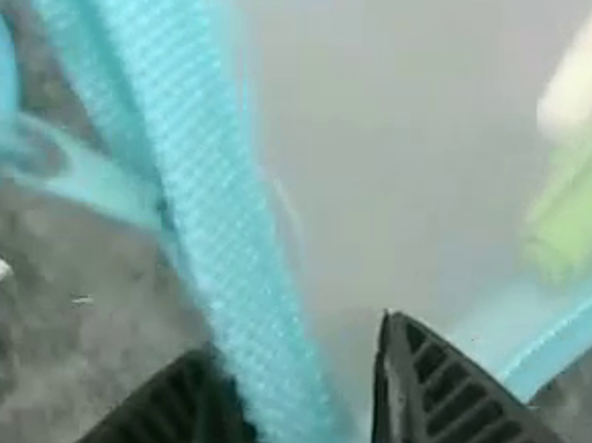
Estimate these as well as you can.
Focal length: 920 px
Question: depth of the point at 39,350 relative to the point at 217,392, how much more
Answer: Close to 3.3 inches.

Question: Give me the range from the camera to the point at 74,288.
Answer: It's roughly 7.9 inches from the lens.

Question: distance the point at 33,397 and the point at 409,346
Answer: It's about 4.0 inches.

